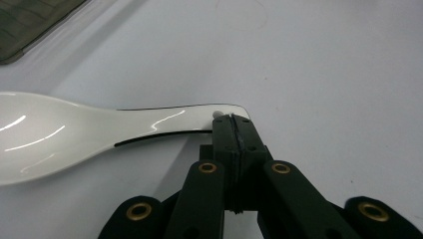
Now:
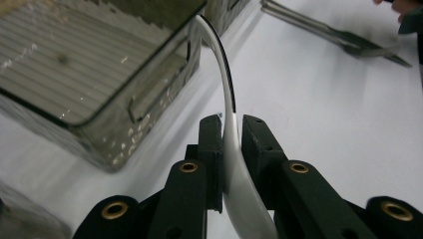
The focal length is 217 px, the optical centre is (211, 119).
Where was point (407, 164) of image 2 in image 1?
out of view
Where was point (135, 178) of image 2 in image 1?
[34, 76]
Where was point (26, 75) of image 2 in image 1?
out of view
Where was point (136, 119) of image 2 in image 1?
out of view
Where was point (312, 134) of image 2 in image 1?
[300, 36]
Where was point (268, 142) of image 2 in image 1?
on the gripper
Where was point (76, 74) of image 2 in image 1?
out of view
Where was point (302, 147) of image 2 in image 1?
[284, 50]
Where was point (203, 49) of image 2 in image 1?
out of view
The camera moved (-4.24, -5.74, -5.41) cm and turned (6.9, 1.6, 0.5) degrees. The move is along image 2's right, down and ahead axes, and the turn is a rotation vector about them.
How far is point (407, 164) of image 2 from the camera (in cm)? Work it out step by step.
In image 1: out of view, so can't triangulate
Estimated depth ≈ 21.3 cm
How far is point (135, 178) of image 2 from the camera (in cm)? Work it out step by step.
In image 1: (34, 76)
Lens distortion: small
Without the rotation = (34, 76) rotated by (-6.9, -1.6, -0.5) degrees = (26, 104)
Disparity in x = 26 − 135 = -109 px
Pixels from centre = 26 − 211 = -185 px
Depth = (focal length × move right − pixels from centre × move ahead) ÷ disparity = (217 × (-4.24) − (-185) × (-5.41)) ÷ (-109) = (-920.08 − 1000.85) ÷ (-109) = -1920.93 ÷ (-109) = 17.6 cm
